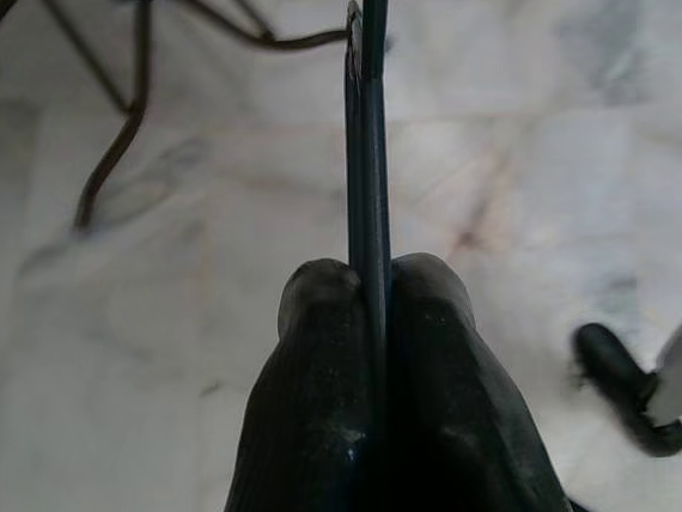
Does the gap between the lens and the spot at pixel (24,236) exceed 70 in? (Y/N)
N
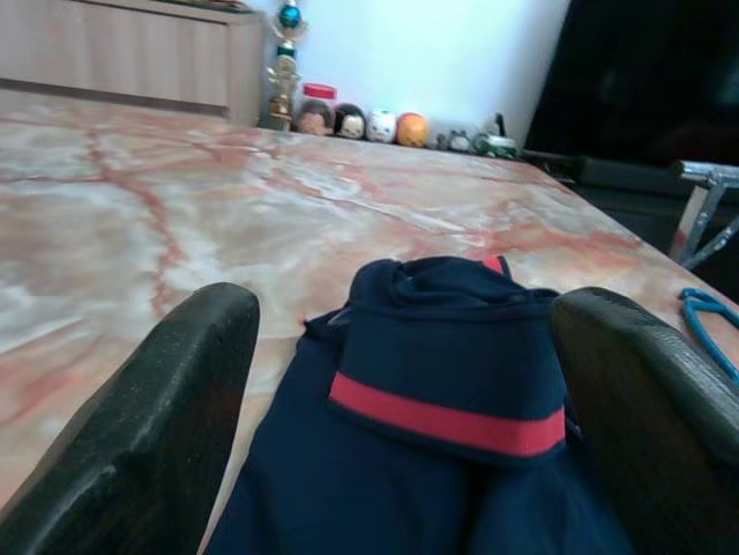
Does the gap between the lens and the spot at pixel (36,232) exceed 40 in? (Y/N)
N
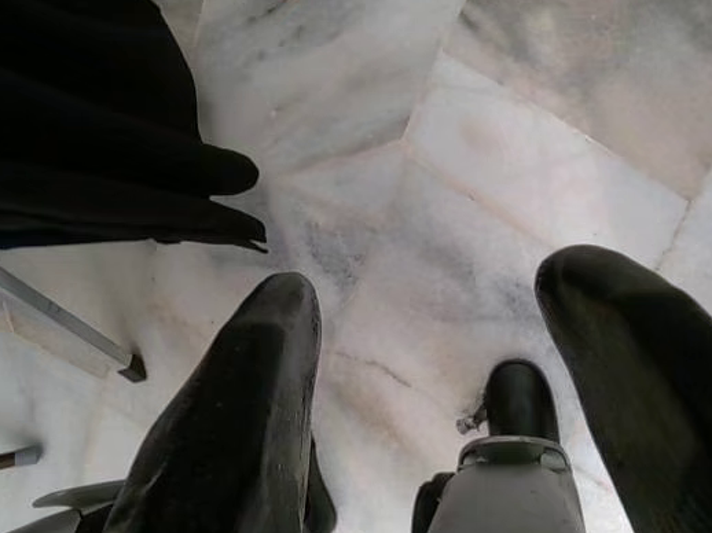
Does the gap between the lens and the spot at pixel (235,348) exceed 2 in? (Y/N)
Y
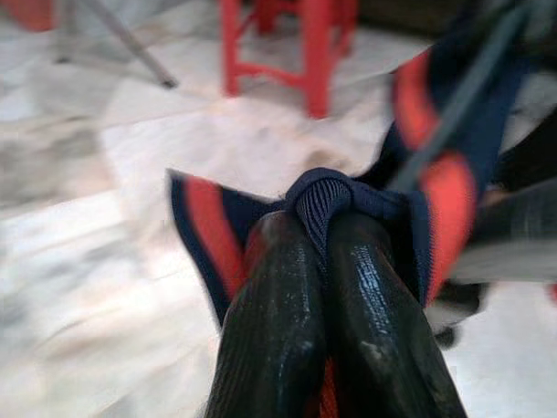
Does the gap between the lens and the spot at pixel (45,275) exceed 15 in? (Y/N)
Y
